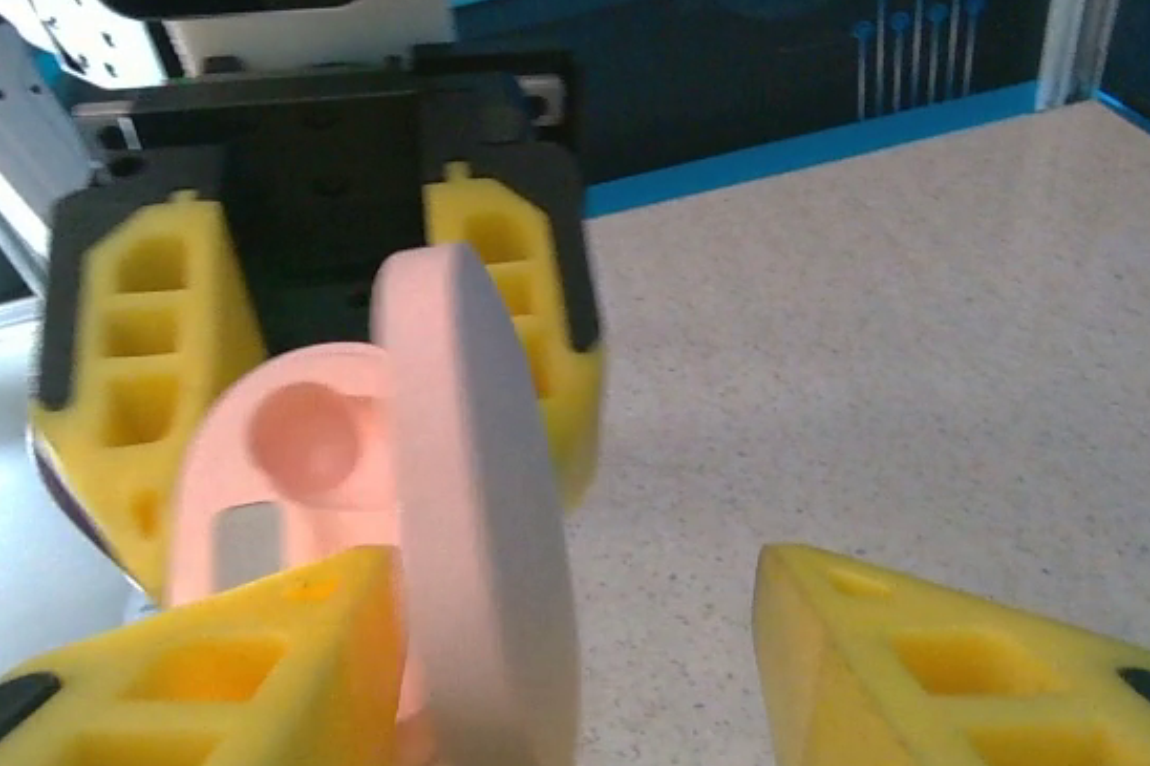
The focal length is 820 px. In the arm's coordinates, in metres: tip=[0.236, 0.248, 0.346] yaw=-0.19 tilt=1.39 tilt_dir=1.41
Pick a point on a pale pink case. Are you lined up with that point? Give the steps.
Pale pink case: pixel (403, 441)
Where the gripper would land if lowered vertically: (579, 586)
Gap right in the image ~ -0.013 m
Gap up in the image ~ 0.000 m
Image right, in the arm's axes = (cos(yaw), sin(yaw)) = (cos(-0.19), sin(-0.19)) = (0.982, -0.189)
Image up, in the arm's axes = (-sin(yaw), cos(yaw)) = (0.189, 0.982)
Move = gap right * image right + gap up * image up = -0.013 * (0.982, -0.189) + 0.000 * (0.189, 0.982) = (-0.013, 0.002) m
New position = tip + move = (0.236, 0.248) + (-0.013, 0.002) = (0.223, 0.250) m
Length of the move = sqrt((-0.013)**2 + 0.002**2) = 0.013 m
Lined up (within 0.02 m)? 0.013 < 0.02, so yes
